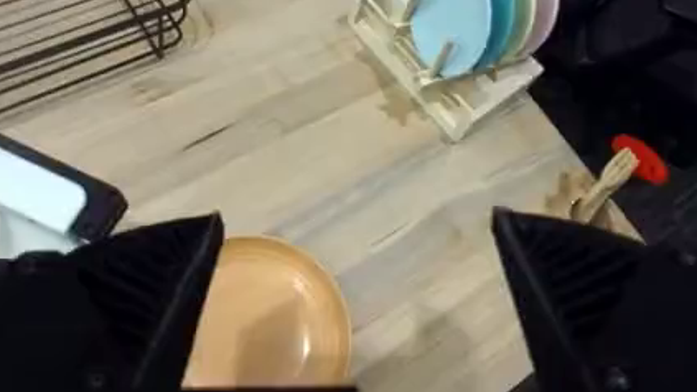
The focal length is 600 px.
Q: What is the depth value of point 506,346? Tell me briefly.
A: Roughly 22.3 in.
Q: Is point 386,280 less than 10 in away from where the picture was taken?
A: no
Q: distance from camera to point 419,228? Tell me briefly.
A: 23.3 in.
